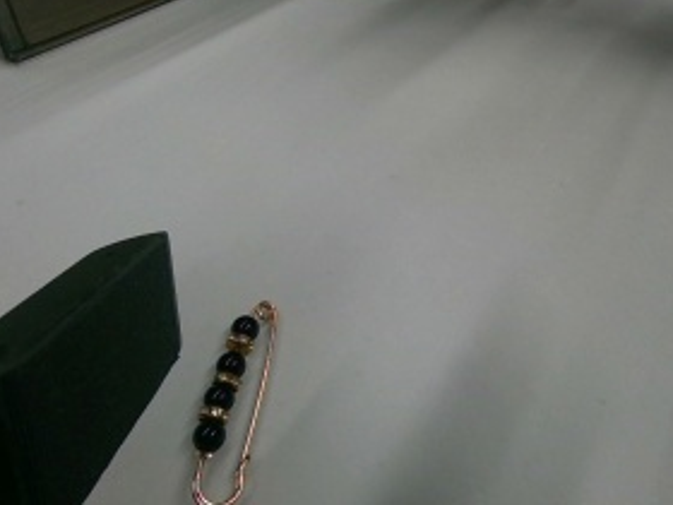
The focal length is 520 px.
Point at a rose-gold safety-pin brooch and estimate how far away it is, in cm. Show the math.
Location: (219, 397)
Endpoints: (206, 397), (260, 409)
Apparent size = √((260 - 206)² + (409 - 397)²) = 55 px
Real size ≈ 1.4 cm
Distance = focal length · real size / apparent size = 520 · 1.4 / 55 = 13.2 cm
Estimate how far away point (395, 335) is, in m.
0.16
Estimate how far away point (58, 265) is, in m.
0.15
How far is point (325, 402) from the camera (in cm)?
14.0
